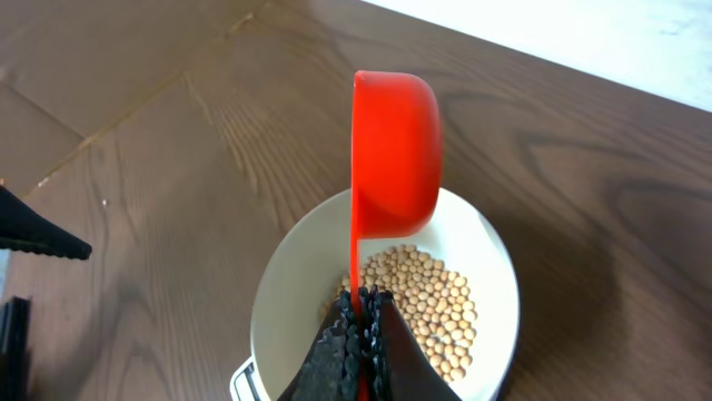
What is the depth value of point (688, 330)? I'd say 22.8 centimeters.
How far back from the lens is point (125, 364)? I'd say 40.2 centimeters.
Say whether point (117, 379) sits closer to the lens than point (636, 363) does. No.
